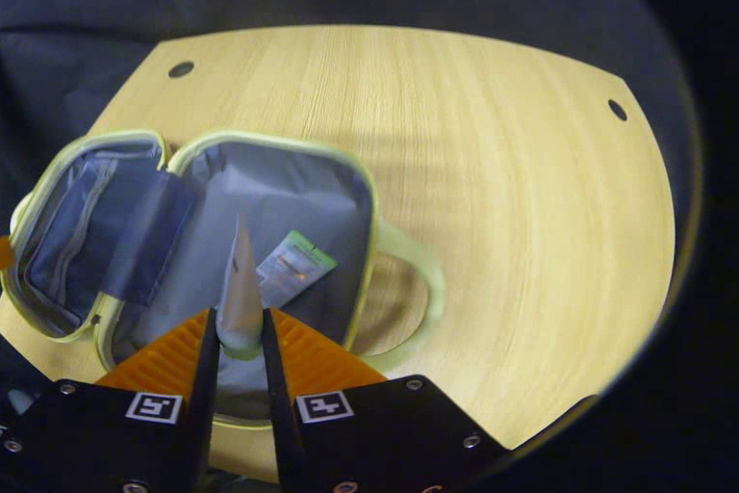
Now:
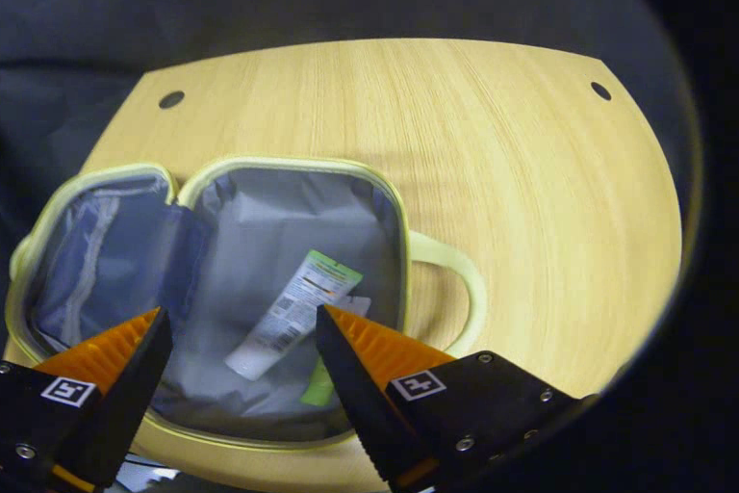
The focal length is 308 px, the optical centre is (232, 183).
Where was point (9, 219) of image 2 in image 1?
[18, 175]
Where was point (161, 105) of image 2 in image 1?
[170, 74]
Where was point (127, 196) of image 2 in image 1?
[125, 159]
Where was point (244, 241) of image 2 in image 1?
[228, 212]
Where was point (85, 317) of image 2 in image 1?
[71, 271]
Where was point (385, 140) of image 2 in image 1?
[381, 126]
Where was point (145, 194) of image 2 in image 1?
[142, 158]
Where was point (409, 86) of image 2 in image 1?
[415, 76]
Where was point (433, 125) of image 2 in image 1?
[433, 117]
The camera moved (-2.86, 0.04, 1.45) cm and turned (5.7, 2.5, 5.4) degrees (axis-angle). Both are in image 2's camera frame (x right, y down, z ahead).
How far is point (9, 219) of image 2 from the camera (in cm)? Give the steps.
In image 1: (18, 175)
Lens distortion: too large to triangulate
Depth ≈ 61.3 cm
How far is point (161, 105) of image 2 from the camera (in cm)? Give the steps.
In image 1: (170, 74)
Lens distortion: too large to triangulate
Depth ≈ 56.1 cm
